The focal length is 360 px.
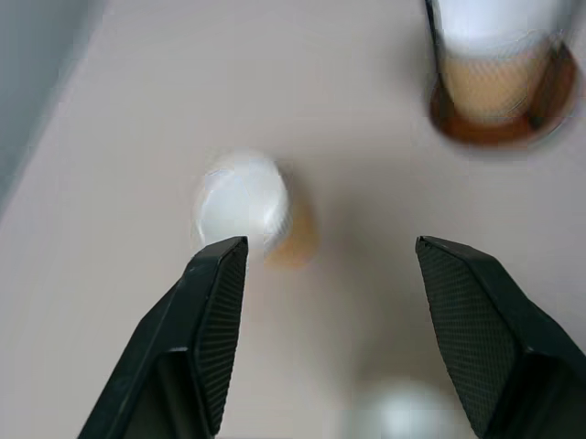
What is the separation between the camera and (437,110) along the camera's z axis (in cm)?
27.2

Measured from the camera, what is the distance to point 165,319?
0.212 feet

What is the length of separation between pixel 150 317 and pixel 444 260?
6.6 centimetres

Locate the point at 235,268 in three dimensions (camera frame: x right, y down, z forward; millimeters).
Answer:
(-14, 11, 87)

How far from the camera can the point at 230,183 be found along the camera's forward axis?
23.0cm

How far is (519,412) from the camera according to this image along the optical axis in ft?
0.206

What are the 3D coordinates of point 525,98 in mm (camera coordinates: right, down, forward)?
(154, -82, 236)

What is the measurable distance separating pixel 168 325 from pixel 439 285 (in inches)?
2.54

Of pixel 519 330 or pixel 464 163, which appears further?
pixel 464 163

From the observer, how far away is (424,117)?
283mm

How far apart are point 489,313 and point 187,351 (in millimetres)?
54

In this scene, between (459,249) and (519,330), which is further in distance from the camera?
(459,249)

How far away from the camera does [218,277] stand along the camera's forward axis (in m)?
0.074

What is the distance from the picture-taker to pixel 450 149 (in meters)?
0.270

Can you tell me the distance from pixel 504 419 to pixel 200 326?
0.188ft

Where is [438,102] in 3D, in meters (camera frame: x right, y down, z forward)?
(0.110, -0.090, 0.272)

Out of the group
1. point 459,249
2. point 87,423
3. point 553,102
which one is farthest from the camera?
point 553,102

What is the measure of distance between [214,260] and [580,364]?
6.8 centimetres

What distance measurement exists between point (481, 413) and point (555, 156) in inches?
9.19

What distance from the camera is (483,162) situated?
25.7cm

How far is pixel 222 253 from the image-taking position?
3.17 inches

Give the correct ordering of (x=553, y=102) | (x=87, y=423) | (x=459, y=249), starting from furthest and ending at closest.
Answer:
(x=553, y=102) → (x=459, y=249) → (x=87, y=423)
